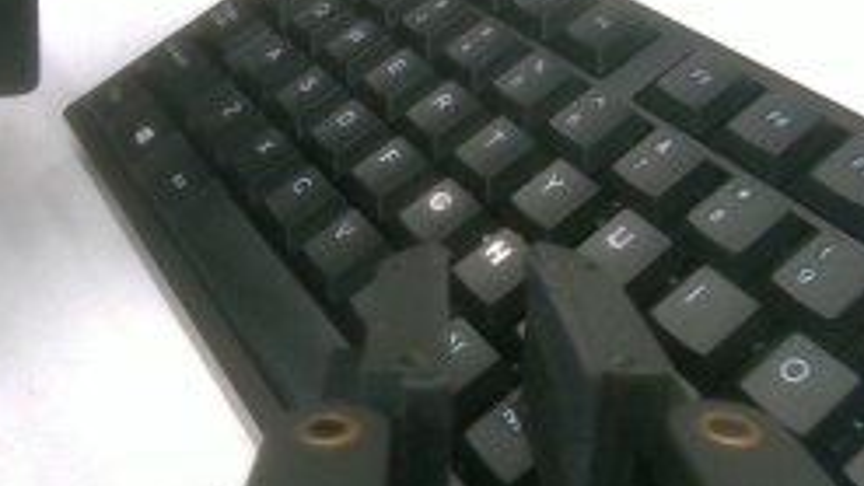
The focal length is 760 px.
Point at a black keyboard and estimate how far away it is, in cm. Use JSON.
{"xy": [421, 92], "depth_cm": 18.4}
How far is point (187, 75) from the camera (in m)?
0.210
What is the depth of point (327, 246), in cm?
16.1
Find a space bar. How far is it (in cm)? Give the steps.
Location: (274, 337)
Edge pixels: (205, 334), (289, 271)
Apparent size = sqrt((289 - 205)^2 + (334 - 271)^2) = 105 px
Actual size ≈ 2.3 cm
Distance from the camera = focal length * actual size / apparent size = 760 * 2.3 / 105 = 16.6 cm
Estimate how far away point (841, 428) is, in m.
0.115
